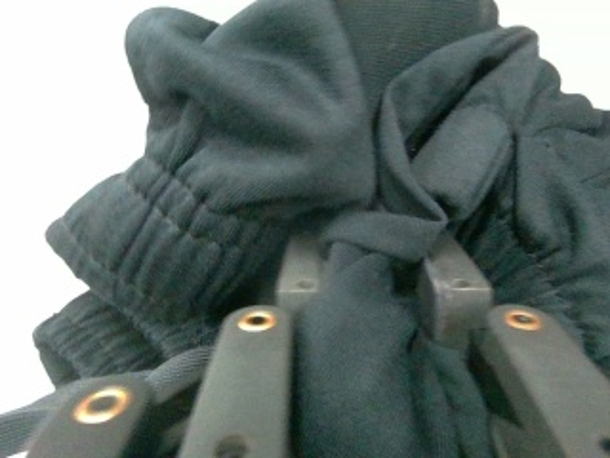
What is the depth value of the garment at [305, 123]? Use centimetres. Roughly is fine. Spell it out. Eight centimetres.
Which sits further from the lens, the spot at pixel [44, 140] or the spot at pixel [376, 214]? The spot at pixel [44, 140].
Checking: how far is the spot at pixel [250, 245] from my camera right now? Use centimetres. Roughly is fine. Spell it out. Nine centimetres.
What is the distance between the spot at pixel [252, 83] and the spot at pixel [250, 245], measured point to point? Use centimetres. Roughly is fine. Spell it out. Three centimetres.
